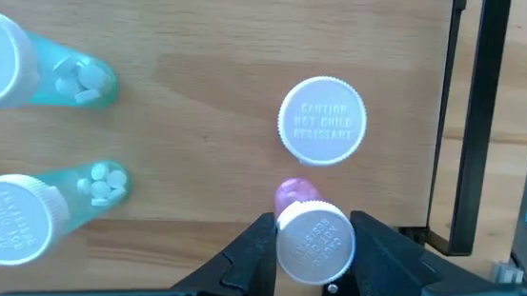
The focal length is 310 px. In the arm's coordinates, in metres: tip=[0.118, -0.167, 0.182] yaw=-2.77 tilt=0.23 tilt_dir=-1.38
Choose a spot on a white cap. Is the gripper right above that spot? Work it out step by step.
White cap: at (21, 206)
Where the gripper would land: (317, 224)
Offset right in the picture ~ -0.088 m
Offset up in the picture ~ 0.012 m
Picture right, in the arm's axes = (cos(yaw), sin(yaw)) = (cos(-2.77), sin(-2.77)) = (-0.932, -0.363)
Picture up, in the arm's axes = (-sin(yaw), cos(yaw)) = (0.363, -0.932)
Move = offset right * picture right + offset up * picture up = -0.088 * (-0.932, -0.363) + 0.012 * (0.363, -0.932) = (0.086, 0.021) m
Goal = tip + move = (0.118, -0.167) + (0.086, 0.021) = (0.204, -0.146) m
Distance to move = sqrt(0.086**2 + 0.021**2) = 0.089 m
Lined up (within 0.02 m)? 0.089 >= 0.02, so no
